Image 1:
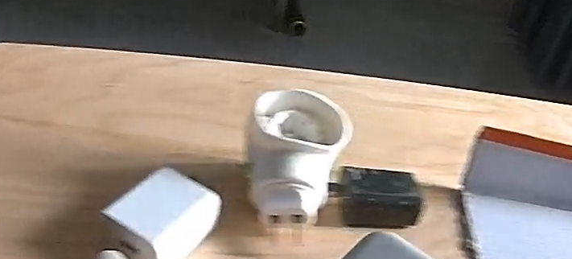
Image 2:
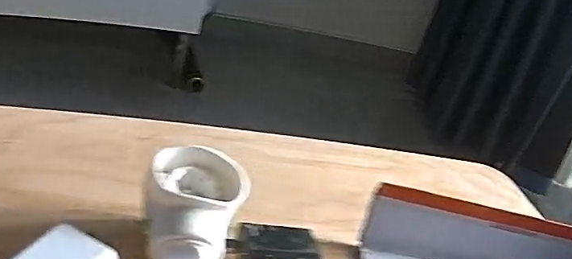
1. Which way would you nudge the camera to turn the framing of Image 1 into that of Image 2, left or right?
Right.
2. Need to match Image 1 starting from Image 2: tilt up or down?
Down.
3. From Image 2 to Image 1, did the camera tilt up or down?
Down.
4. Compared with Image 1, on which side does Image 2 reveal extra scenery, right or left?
Right.
